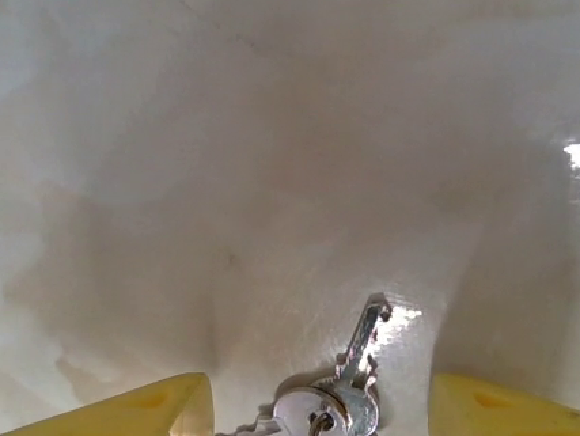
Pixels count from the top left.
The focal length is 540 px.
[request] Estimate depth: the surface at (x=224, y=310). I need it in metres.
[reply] 0.094 metres.
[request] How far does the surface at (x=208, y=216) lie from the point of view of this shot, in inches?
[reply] 3.4 inches.
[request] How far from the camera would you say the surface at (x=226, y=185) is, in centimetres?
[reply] 8.4 centimetres.
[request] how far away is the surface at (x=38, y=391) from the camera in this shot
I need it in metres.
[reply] 0.112 metres.
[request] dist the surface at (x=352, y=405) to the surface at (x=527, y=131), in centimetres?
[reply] 5.7 centimetres.
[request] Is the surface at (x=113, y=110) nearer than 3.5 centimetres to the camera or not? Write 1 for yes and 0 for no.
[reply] 0
